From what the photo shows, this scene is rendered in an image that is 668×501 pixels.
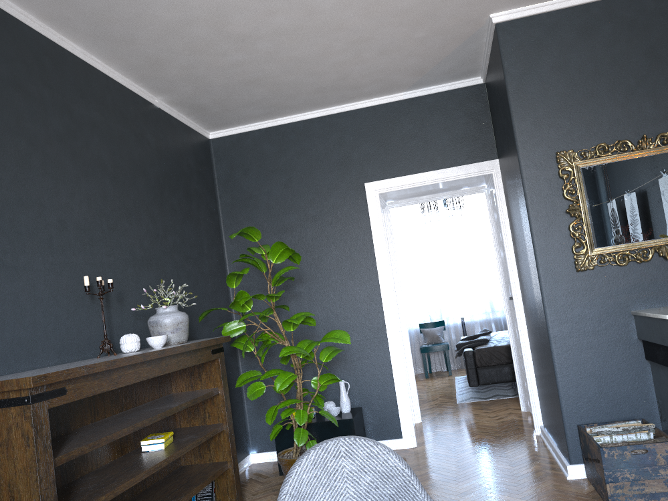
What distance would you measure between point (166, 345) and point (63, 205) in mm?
971

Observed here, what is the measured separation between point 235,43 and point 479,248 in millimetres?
6418

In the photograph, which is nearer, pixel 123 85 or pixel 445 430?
pixel 123 85

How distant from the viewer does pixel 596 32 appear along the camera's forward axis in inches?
150

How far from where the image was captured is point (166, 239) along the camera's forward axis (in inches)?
170

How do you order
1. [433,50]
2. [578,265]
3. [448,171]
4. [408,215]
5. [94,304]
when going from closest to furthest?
1. [94,304]
2. [578,265]
3. [433,50]
4. [448,171]
5. [408,215]

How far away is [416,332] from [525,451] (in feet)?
16.9

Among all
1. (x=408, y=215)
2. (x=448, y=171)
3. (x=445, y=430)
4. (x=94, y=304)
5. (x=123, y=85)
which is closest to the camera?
(x=94, y=304)

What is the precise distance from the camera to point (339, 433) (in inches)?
180

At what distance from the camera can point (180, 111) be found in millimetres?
4829

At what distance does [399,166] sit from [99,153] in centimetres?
251

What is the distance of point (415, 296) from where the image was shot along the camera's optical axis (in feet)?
31.2

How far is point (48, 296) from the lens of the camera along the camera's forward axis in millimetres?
2935

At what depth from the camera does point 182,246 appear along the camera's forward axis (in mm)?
4541

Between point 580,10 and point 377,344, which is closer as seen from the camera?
point 580,10

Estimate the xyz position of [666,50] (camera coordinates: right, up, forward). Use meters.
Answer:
(2.07, 1.25, 3.72)

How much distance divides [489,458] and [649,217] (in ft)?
6.62

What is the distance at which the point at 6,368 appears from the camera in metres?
2.58

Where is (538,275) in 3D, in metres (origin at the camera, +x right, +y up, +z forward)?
(1.31, -0.16, 3.78)

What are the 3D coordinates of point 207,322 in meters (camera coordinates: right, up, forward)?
(-1.02, -0.58, 4.78)

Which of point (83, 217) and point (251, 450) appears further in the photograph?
point (251, 450)

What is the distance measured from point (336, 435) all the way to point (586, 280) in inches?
85.3

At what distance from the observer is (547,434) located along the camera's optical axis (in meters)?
4.45
